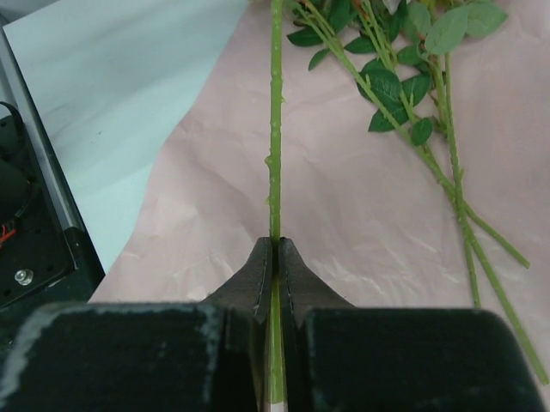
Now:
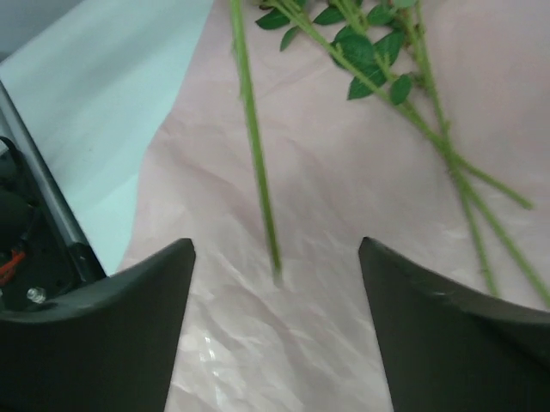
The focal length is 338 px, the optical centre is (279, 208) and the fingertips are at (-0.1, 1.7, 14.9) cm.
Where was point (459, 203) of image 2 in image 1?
[461, 250]
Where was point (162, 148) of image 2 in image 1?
[179, 145]
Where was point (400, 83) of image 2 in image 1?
[422, 126]
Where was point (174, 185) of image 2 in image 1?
[186, 186]
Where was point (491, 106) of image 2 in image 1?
[502, 163]
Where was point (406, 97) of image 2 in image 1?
[425, 140]
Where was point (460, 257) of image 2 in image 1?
[456, 302]
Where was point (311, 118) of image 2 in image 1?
[331, 142]
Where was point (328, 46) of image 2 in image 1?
[357, 76]
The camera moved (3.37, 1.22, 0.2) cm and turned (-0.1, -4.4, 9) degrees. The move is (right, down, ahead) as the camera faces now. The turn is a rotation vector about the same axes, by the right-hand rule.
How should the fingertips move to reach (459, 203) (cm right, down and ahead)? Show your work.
Match in image 1: (461, 250)
Lens distortion: small
Corrected for the turn = (461, 250) rotated by (0.1, 4.4, -9) degrees = (500, 219)
Disparity in x = 500 − 459 = 41 px
Pixels from centre = 500 − 279 = 221 px
Depth = (focal length × move right − pixels from centre × move ahead) / disparity = (338 × 3.37 − 221 × 0.2) / 41 = (1139.06 − 44.2) / 41 = 1094.86 / 41 = 26.7 cm
Right of the camera ≈ 14.4 cm
Down from the camera ≈ -0.4 cm
Offset = (right, down, depth) − fingertips = (14.4, -0.4, 26.7) − (-0.1, 1.7, 14.9) = (14.5, -2.1, 11.8) cm
Between the fingers? no
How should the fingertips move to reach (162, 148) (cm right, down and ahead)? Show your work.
Match in image 1: (179, 145)
Lens distortion: small
Corrected for the turn = (179, 145) rotated by (0.1, 4.4, -9) degrees = (198, 160)
Disparity in x = 198 − 162 = 36 px
Pixels from centre = 198 − 279 = -81 px
Depth = (focal length × move right − pixels from centre × move ahead) / disparity = (338 × 3.37 − (-81) × 0.2) / 36 = (1139.06 − (-16.2)) / 36 = 1155.26 / 36 = 32.1 cm
Right of the camera = (x − centre x) × depth / focal length = (162 − 279) × 32.1 / 338 = -11.1 cm
Down from the camera = (y − centre y) × depth / focal length = (148 − 208) × 32.1 / 338 = -5.7 cm
Offset = (right, down, depth) − fingertips = (-11.1, -5.7, 32.1) − (-0.1, 1.7, 14.9) = (-11.0, -7.4, 17.2) cm
Between the fingers? no
